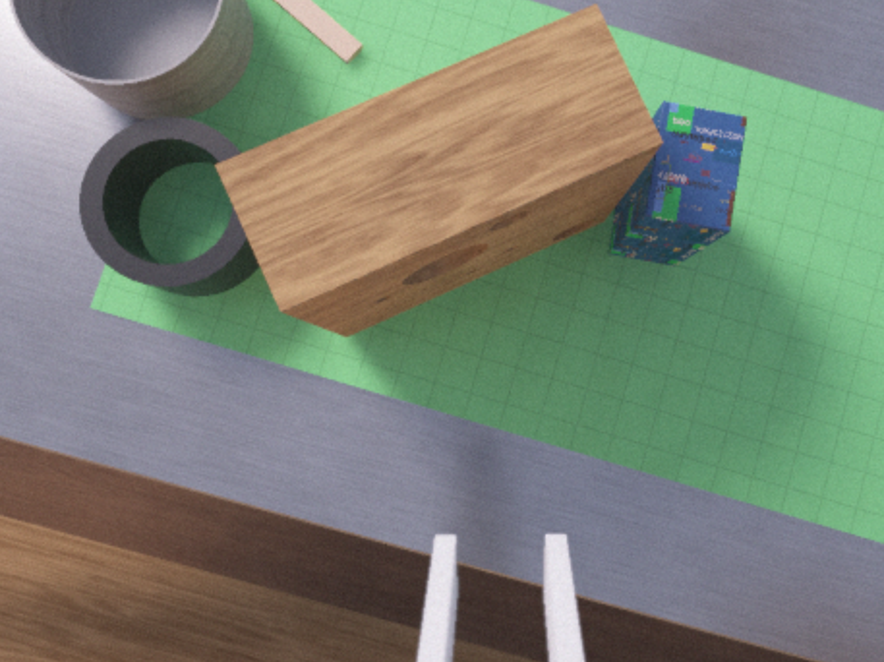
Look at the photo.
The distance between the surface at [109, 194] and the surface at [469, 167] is 25.0 cm.
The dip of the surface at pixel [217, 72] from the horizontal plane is 88 degrees.
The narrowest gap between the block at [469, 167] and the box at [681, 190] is 0.6 cm.
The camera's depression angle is 85 degrees.
